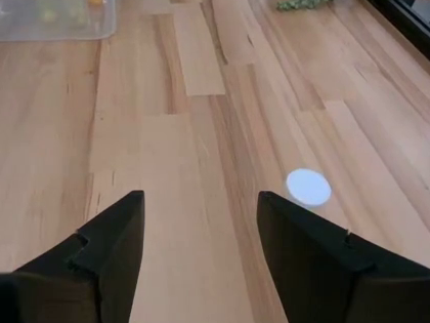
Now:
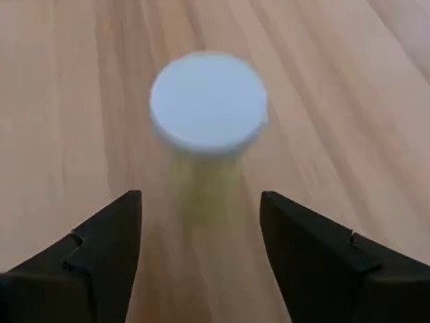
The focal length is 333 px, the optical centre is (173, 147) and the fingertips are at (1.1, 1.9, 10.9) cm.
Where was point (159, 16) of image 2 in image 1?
[252, 137]
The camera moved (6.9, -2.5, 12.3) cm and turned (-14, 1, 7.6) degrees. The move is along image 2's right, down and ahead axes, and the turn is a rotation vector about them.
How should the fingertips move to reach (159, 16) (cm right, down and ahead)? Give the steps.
Match in image 1: (252, 137)
Lens distortion: small
With the camera's turn undone = (252, 137) rotated by (14, -1, -7.6) degrees = (241, 43)
Shift in x = 241 − 159 = 82 px
Pixels from centre = 241 − 173 = 68 px
Depth = (focal length × move right − pixels from centre × move ahead) / shift = (333 × 6.9 − 68 × 12.3) / 82 = (2297.7 − 836.4) / 82 = 1461.3 / 82 = 17.8 cm
Right of the camera = (x − centre x) × depth / focal length = (159 − 173) × 17.8 / 333 = -0.7 cm
Down from the camera = (y − centre y) × depth / focal length = (16 − 147) × 17.8 / 333 = -7.0 cm
Offset = (right, down, depth) − fingertips = (-0.7, -7.0, 17.8) − (1.1, 1.9, 10.9) = (-1.8, -8.9, 6.9) cm
Would the fingertips close on that exact spot? no
